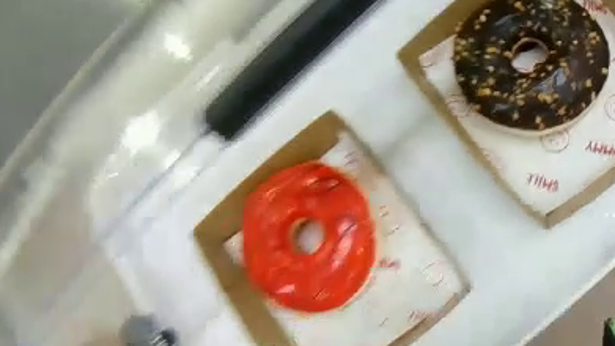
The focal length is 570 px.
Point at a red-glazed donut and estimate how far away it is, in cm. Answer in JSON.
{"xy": [312, 283], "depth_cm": 33.2}
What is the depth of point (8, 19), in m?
1.864
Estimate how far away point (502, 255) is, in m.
0.336
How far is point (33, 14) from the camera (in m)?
1.815
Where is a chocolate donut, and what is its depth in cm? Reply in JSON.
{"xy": [546, 96], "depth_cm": 30.7}
